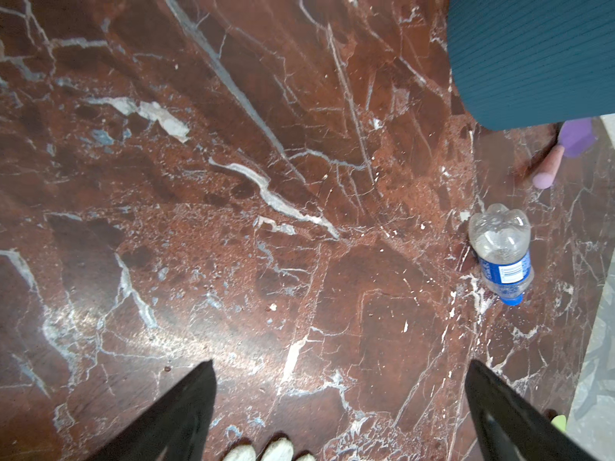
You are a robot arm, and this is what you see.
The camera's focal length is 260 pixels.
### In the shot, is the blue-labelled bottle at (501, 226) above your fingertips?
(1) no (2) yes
2

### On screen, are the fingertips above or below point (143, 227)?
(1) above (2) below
2

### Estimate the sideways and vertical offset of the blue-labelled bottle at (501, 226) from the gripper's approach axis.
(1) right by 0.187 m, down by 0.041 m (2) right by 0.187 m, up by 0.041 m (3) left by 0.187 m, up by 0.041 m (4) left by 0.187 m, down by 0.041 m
1

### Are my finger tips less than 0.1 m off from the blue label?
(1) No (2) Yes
1

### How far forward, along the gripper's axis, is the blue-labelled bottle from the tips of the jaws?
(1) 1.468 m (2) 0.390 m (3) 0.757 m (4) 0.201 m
4

